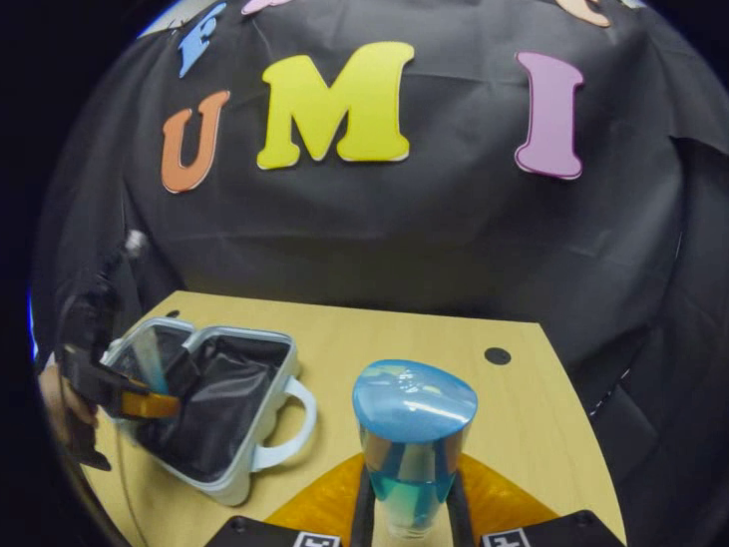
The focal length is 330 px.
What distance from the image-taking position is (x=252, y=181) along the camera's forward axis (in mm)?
762

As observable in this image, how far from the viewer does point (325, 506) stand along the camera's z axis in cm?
7.4

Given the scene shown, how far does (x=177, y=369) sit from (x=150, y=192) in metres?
0.728

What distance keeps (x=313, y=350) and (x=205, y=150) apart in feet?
2.231

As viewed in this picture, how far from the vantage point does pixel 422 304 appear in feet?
2.581

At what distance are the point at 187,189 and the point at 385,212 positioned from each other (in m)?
0.587

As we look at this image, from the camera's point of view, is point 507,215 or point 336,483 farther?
point 507,215

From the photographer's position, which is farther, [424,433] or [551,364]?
[551,364]

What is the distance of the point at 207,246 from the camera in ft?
2.867

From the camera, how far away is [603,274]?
65.8 centimetres

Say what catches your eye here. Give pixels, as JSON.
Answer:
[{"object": "blue-capped clear bottle", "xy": [412, 443]}]

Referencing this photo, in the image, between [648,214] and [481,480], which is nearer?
[481,480]

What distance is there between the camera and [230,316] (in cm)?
79.8

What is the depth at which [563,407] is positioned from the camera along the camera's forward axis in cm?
44.3

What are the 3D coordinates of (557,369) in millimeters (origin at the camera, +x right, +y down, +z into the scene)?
(386, 205, 544)

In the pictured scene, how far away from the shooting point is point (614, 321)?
2.287 feet

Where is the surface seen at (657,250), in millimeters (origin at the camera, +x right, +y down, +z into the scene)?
(748, -120, 603)

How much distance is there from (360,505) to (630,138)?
35.53 inches
